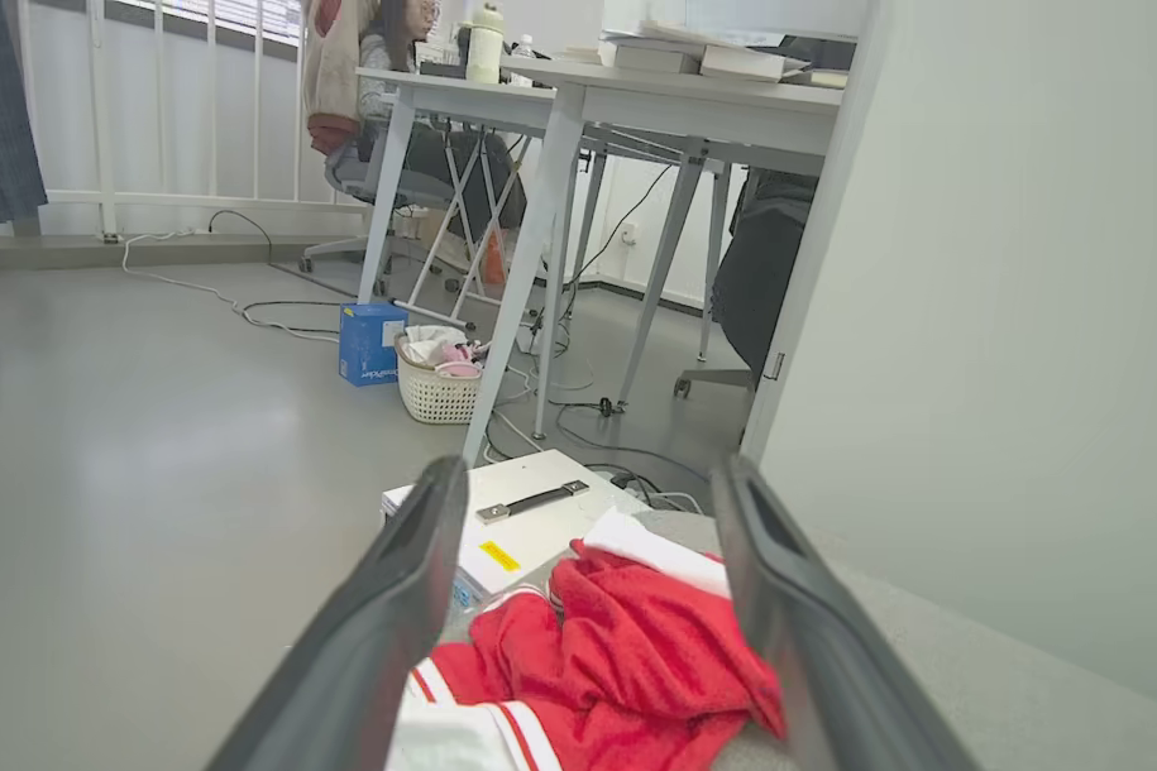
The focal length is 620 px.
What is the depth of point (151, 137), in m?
2.217
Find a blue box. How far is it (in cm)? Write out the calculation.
Position in the image: (369, 320)
Endpoints: (367, 384), (375, 303)
Size in the image = sqrt((375 - 367)^2 + (384 - 303)^2) = 81 px
Physical size: about 20.9 cm
Depth = focal length * physical size / size in the image = 620 * 20.9 / 81 = 160.0 cm
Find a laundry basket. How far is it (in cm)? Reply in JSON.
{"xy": [438, 396], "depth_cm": 141.5}
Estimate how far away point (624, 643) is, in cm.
29.8
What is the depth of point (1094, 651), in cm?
59.4
